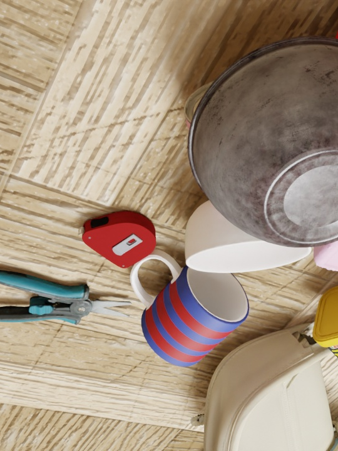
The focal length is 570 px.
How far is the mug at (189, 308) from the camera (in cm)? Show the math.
Edge pixels: (134, 292), (245, 293)
Physical size ≈ 10.6 cm
Size in pixels = √((245 − 134)² + (293 − 292)²) = 111 px
Distance = focal length × physical size / size in pixels = 570 × 10.6 / 111 = 54.4 cm
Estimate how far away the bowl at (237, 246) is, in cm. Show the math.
Edge pixels: (193, 211), (299, 260)
Physical size ≈ 9.9 cm
Size in pixels = √((299 − 193)² + (260 − 211)²) = 117 px
Distance = focal length × physical size / size in pixels = 570 × 9.9 / 117 = 48.2 cm
